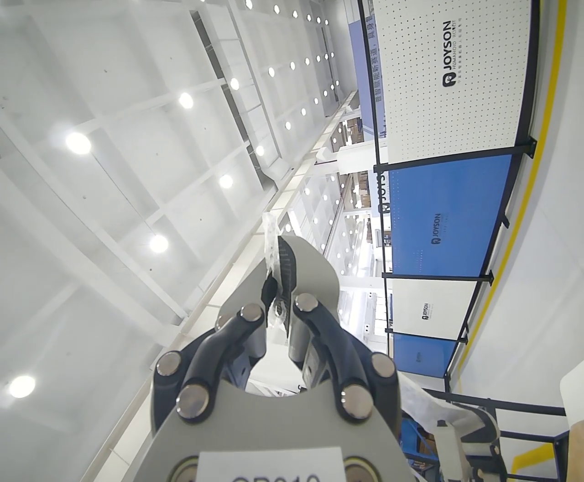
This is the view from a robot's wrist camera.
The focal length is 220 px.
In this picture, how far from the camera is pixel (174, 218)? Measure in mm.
Approx. 4371 mm
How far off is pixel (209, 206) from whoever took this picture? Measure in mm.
Approx. 5022 mm
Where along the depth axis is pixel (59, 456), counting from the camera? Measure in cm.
Approx. 275.9 cm
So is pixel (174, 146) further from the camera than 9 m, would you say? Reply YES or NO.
NO
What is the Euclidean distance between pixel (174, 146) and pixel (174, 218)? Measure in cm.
Approx. 146.8 cm
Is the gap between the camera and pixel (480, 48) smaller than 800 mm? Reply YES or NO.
NO
